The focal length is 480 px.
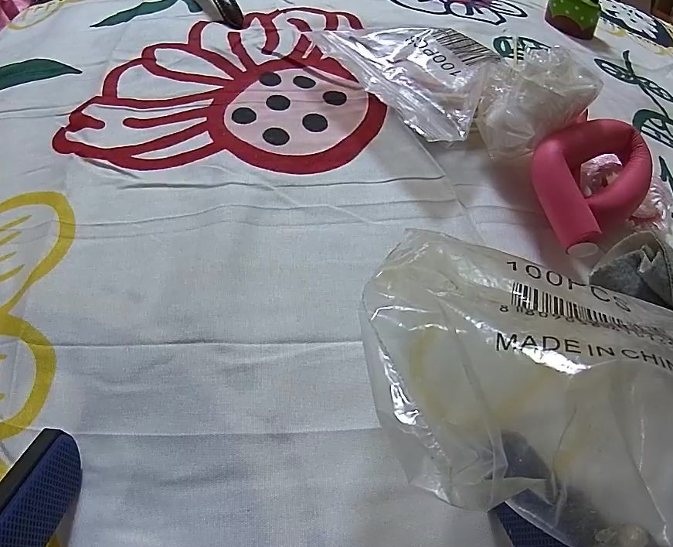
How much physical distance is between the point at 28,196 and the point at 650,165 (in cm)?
24.9

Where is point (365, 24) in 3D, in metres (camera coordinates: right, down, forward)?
(0.021, -0.150, 0.260)

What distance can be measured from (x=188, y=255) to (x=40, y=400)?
62 millimetres

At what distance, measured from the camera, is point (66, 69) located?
21.5cm

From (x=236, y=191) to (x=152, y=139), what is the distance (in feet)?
0.160

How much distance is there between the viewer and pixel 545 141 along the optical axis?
156 millimetres

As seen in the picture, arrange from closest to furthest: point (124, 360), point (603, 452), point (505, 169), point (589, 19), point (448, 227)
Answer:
point (603, 452), point (124, 360), point (448, 227), point (505, 169), point (589, 19)

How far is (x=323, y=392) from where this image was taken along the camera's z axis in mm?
118

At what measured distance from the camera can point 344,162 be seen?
0.572 feet

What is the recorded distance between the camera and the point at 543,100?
155 mm

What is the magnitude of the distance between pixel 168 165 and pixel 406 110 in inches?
3.56

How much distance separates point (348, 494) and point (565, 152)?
0.135 m

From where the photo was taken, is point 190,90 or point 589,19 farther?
point 589,19

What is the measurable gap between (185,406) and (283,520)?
3.8 cm

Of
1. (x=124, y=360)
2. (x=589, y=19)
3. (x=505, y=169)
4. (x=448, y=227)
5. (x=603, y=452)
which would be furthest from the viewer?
(x=589, y=19)

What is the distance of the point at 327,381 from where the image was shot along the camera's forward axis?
0.393 feet

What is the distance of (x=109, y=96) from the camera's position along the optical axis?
19.6 cm

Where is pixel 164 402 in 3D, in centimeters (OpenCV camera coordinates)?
(-4.3, 3.3, 11.1)

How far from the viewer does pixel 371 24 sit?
26.2cm

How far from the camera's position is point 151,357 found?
118 mm

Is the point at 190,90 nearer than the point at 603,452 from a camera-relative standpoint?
No

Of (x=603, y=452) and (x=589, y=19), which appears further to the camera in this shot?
(x=589, y=19)

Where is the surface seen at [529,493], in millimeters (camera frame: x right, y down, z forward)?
(35, 37, 72)
